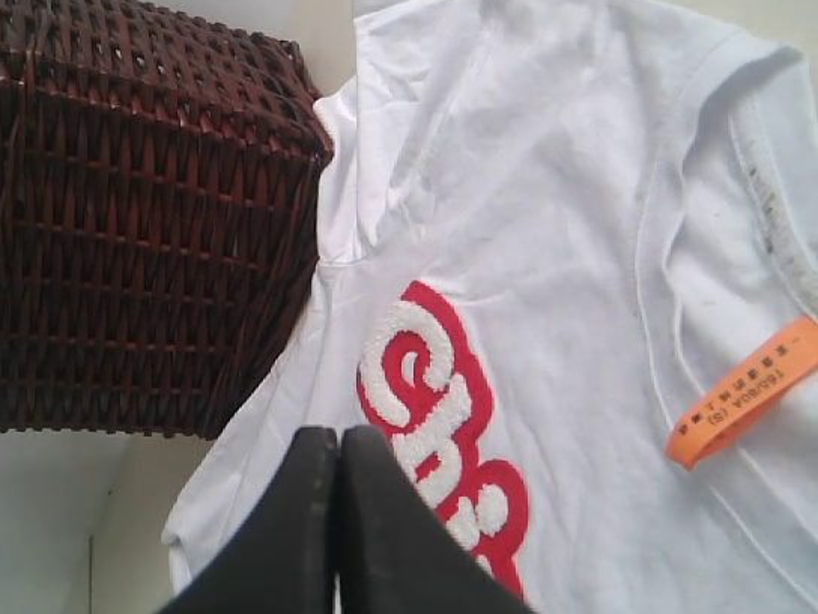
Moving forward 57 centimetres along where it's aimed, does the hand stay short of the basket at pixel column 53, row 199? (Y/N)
N

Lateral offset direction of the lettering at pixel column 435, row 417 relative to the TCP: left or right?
Right

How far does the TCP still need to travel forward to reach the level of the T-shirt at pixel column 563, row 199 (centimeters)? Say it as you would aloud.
Nineteen centimetres

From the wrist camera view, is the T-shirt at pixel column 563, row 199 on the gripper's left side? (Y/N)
N

